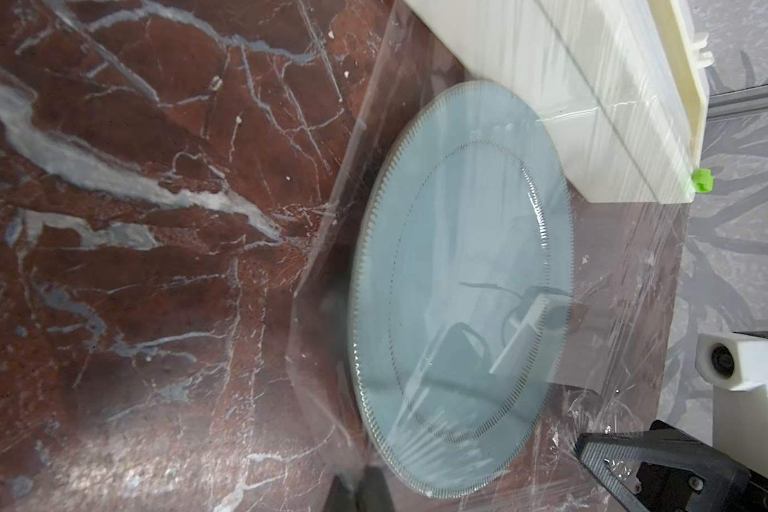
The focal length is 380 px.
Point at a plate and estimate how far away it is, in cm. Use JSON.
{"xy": [464, 253], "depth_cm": 21.9}
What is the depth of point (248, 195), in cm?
14.5
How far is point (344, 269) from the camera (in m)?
0.178
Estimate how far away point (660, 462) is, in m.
0.236
